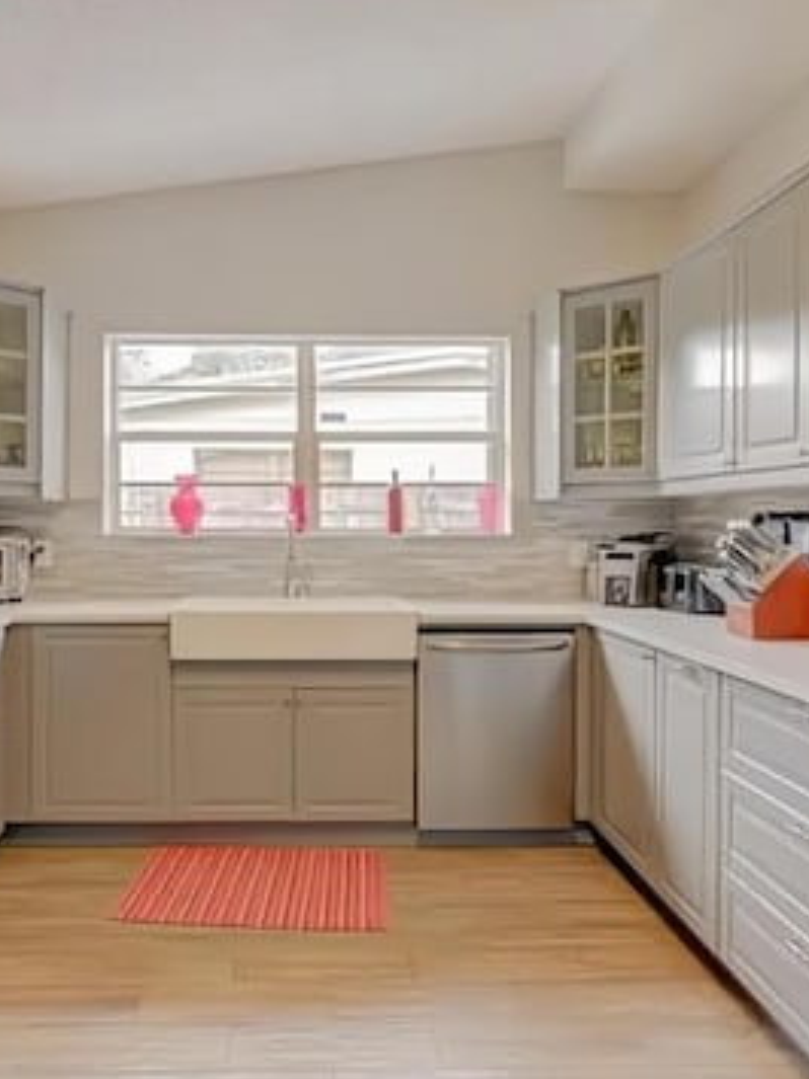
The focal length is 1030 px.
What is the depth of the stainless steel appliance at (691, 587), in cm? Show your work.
Endpoints: (659, 603), (725, 604)
Physical size ≈ 24.9 cm
Size in the image = √((725 - 659)² + (604 - 603)²) = 66 px
Distance = focal length × physical size / size in the image = 1030 × 24.9 / 66 = 388.6 cm
